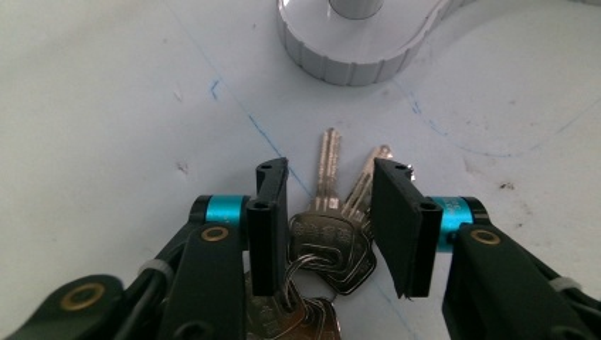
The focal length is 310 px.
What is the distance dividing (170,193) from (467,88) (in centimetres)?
11.9

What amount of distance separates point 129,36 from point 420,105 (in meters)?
0.119

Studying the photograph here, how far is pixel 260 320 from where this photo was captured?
0.331ft

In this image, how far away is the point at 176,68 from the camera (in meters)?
0.121

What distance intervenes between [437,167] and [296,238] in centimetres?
5.8

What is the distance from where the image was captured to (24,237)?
11.0cm

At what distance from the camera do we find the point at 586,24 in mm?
122

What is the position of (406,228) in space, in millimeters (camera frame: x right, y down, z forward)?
(26, 14, 73)

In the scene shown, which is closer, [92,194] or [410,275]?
[410,275]

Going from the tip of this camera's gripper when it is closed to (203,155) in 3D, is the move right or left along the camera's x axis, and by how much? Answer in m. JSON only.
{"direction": "left", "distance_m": 0.046}

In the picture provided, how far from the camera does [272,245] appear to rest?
0.071 metres

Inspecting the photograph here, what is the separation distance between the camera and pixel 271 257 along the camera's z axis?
72 millimetres

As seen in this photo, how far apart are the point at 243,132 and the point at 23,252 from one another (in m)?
0.089

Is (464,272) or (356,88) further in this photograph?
(356,88)

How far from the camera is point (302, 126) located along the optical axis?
11.6 centimetres

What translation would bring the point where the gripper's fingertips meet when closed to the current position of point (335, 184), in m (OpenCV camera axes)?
(0.002, -0.001, 0.000)

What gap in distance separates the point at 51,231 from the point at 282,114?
94 millimetres

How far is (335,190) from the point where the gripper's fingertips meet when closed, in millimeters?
3

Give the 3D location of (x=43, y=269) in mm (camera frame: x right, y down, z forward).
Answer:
(-91, 36, 108)

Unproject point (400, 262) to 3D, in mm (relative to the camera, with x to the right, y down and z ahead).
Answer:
(25, 23, 76)

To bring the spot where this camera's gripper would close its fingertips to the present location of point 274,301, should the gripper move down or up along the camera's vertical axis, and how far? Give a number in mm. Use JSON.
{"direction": "down", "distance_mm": 37}

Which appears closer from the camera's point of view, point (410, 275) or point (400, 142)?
point (410, 275)

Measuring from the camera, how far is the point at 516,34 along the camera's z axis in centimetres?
12.1

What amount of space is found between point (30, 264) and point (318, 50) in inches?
4.99

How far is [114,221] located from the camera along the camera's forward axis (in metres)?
0.111
